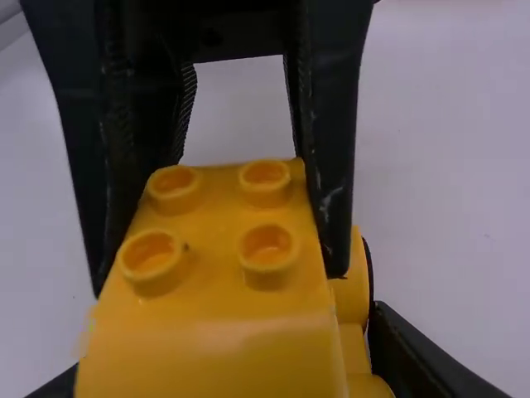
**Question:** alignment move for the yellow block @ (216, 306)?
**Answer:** Adjust 0.7 centimeters to the left and 4.0 centimeters up.

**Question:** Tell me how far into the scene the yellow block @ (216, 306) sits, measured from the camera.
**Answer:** The camera is 4.5 centimeters from the yellow block @ (216, 306).

